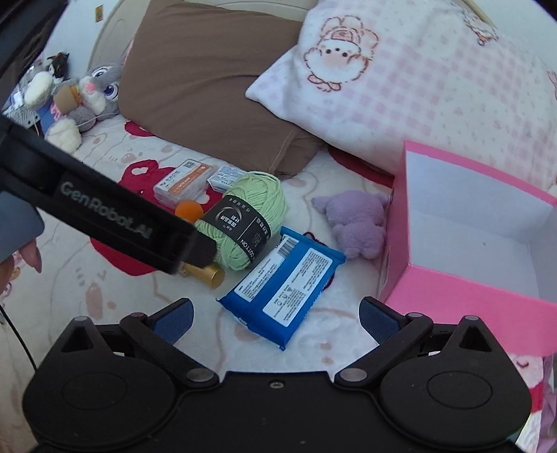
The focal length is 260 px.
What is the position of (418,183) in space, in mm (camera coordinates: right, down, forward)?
(194, -80, 307)

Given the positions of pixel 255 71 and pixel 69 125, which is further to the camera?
pixel 69 125

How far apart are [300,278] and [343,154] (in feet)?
0.884

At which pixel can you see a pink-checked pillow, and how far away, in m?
(418,77), 0.287 m

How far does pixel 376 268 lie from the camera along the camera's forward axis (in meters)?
0.284

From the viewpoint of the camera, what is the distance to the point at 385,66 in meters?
0.286

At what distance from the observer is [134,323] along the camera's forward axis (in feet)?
0.261

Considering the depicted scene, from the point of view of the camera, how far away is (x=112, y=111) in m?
0.621

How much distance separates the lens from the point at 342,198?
0.313 metres

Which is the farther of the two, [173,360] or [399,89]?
[399,89]

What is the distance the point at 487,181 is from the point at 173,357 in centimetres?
38.0

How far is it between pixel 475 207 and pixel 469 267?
91 millimetres

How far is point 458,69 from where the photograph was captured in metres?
0.258

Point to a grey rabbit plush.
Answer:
(94,91)

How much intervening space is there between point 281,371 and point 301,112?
333 millimetres

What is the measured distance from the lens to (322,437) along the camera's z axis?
3.9 cm

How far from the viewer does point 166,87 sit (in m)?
0.460

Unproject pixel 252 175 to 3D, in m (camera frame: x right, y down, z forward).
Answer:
(-0.027, -0.079, 0.304)

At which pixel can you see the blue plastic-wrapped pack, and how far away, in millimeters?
(284,296), 252 millimeters

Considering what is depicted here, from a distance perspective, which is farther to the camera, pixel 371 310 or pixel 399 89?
pixel 399 89
